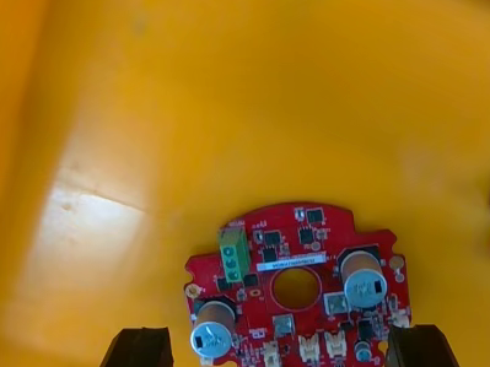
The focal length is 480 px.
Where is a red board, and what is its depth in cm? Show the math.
Position in the image: (257, 313)
Opposite edges: (189, 311), (406, 289)
Size in pixels = √((406 - 189)² + (311 - 289)²) = 218 px
True size ≈ 9.0 cm
Depth = focal length · true size / size in pixels = 480 · 9.0 / 218 = 19.8 cm
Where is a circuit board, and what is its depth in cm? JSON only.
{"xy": [353, 293], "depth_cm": 18.0}
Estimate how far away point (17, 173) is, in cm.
18.6
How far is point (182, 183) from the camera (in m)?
0.188
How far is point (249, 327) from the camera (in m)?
0.201
